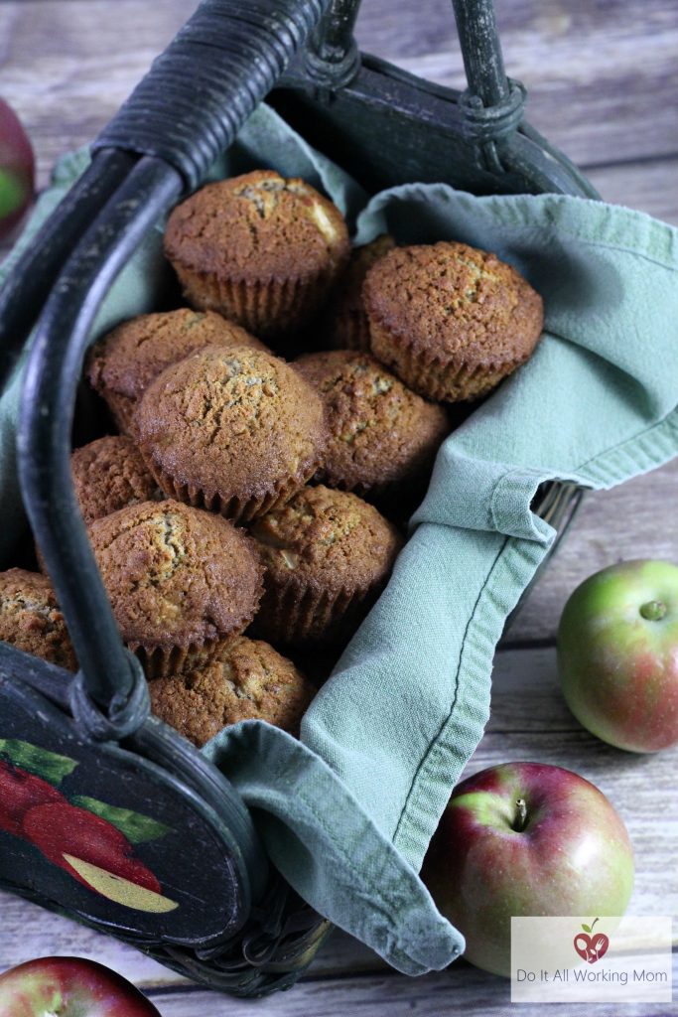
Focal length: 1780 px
I need to know: is the muffin near (231,431) over 120 cm from the camera?

No

Could you check if the spot at (14,776) is closer to the camera than 120 cm?

Yes

Guess how far the spot at (224,111) is from the lens. A rough figure will do.

Roughly 54 cm

Need depth of the spot at (437,284) from the camera. A rough figure will do.

Roughly 72 cm

How much distance separates the camera from the spot at (412,808)? A rough figure will do.

Roughly 62 cm

distance from the spot at (224,111) to the muffin near (231,431)? A rough figure will do.

Roughly 15 cm

